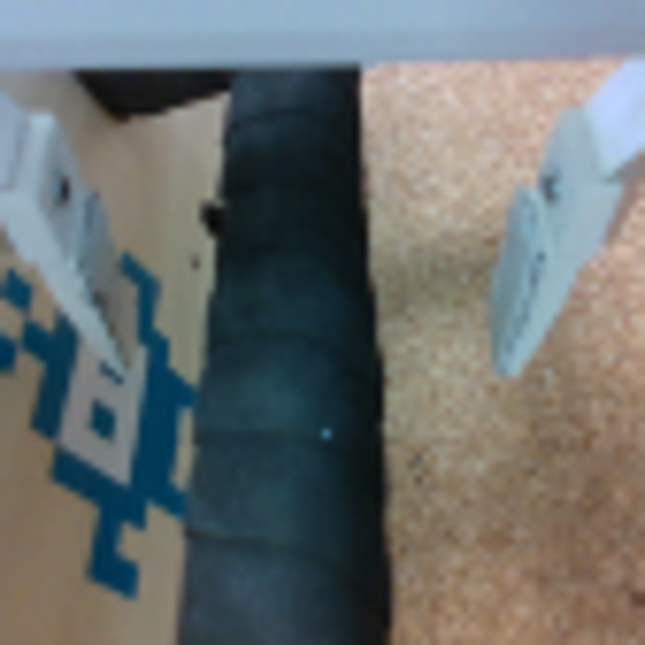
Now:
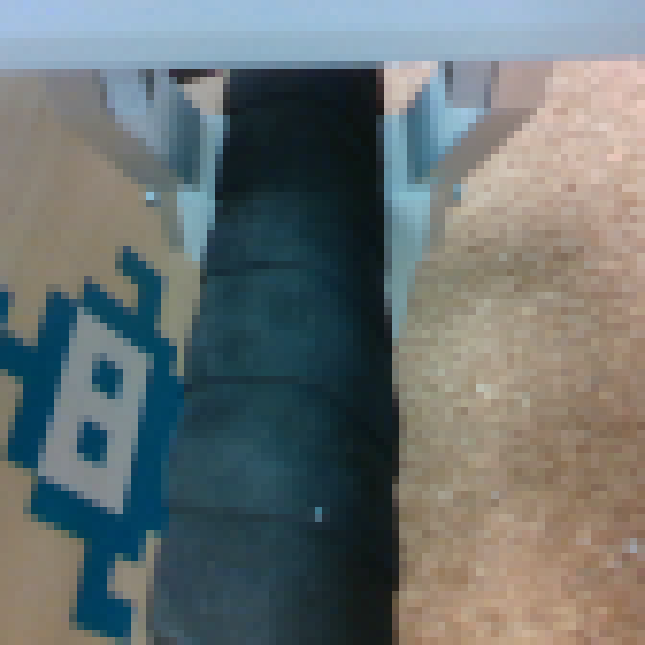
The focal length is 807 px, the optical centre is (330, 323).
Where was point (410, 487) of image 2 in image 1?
[451, 459]
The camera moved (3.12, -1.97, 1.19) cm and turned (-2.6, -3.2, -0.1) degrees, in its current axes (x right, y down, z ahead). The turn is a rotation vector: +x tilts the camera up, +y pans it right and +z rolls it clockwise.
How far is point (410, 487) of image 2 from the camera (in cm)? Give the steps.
Match in image 1: (451, 459)
Lens distortion: small
Corrected for the turn = (451, 459) rotated by (2.6, 3.2, 0.1) degrees = (496, 423)
Disparity in x = 496 - 410 = 86 px
Pixels from centre = 496 - 330 = 166 px
Depth = (focal length * move right - pixels from centre * move ahead) / disparity = (807 * 3.12 - 166 * 1.19) / 86 = (2517.84 - 197.54) / 86 = 2320.3 / 86 = 27.0 cm
